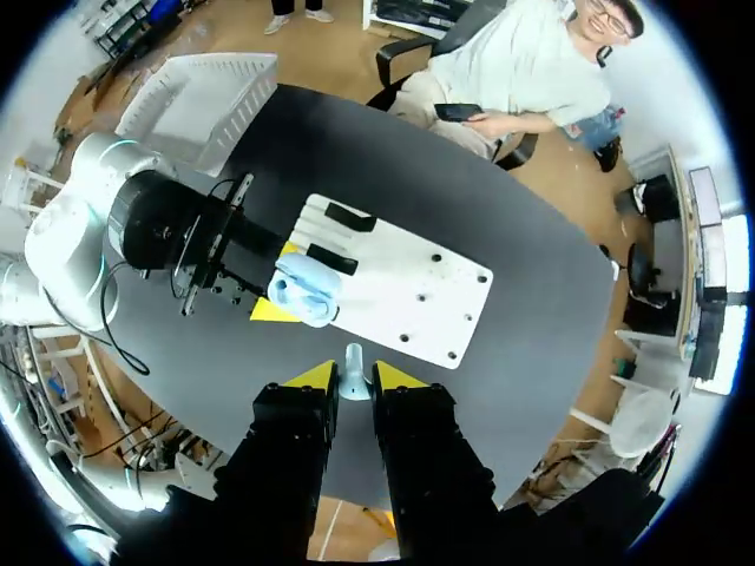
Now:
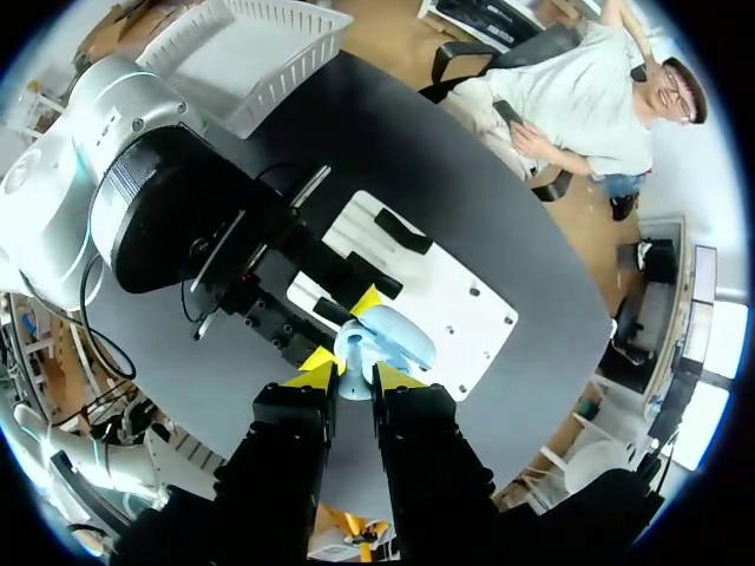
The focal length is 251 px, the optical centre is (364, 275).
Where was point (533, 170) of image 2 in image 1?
[498, 142]
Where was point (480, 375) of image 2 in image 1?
[468, 339]
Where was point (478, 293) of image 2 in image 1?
[440, 257]
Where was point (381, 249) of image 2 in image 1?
[340, 238]
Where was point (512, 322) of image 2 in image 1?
[487, 280]
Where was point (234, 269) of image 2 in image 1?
[199, 253]
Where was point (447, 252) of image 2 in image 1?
[398, 226]
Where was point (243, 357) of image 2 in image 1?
[243, 356]
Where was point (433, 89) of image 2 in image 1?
[385, 92]
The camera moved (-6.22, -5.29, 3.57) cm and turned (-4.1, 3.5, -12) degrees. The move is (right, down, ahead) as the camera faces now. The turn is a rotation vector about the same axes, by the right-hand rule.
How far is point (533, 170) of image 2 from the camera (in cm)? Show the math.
Same point in image 1: (498, 142)
Lens distortion: too large to triangulate
Estimated depth ≈ 65.0 cm
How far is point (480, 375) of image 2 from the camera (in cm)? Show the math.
Same point in image 1: (468, 339)
Lens distortion: too large to triangulate
Estimated depth ≈ 32.8 cm
